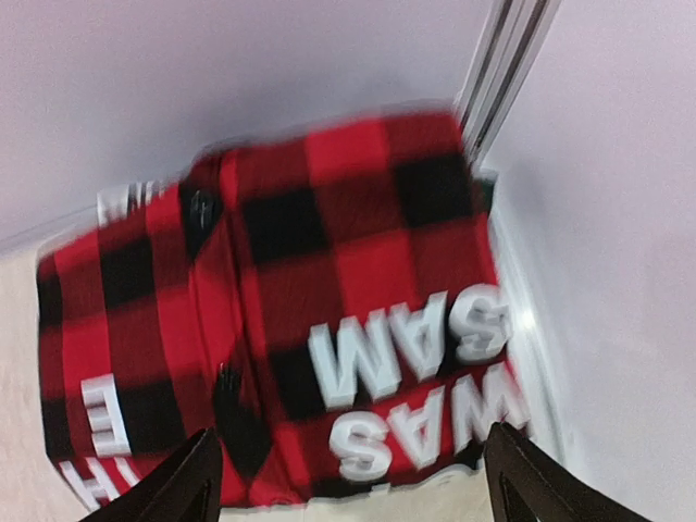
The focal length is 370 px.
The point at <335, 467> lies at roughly 172 mm from the camera.
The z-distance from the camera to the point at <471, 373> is 190 mm.
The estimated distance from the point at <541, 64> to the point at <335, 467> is 282 mm.
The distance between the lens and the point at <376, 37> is 208 mm.
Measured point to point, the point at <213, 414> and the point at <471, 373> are 137 mm apart.
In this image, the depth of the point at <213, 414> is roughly 164 mm.
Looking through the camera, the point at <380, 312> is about 179 mm away.
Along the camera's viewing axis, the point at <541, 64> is 209 mm out.
